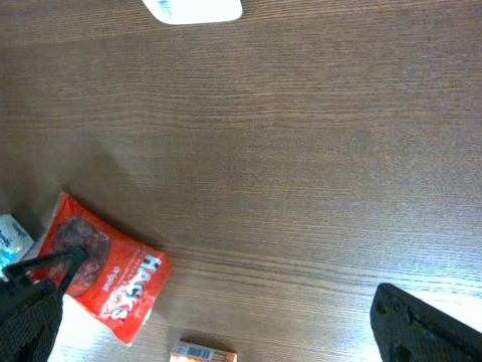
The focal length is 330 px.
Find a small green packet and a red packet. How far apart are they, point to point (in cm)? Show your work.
Small green packet: pixel (7, 241), depth ≈ 40.8 cm
Red packet: pixel (125, 269), depth ≈ 36.7 cm
Difference in the image plane ≈ 16.2 cm
Depth difference = 40.8 - 36.7 = 4.1 cm
Straight-line distance = sqrt(difference in the image plane^2 + depth difference^2) = sqrt(16.2^2 + 4.1^2) = 16.7 cm
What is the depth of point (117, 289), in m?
0.365
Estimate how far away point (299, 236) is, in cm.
33.8
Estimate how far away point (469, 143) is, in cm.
28.8
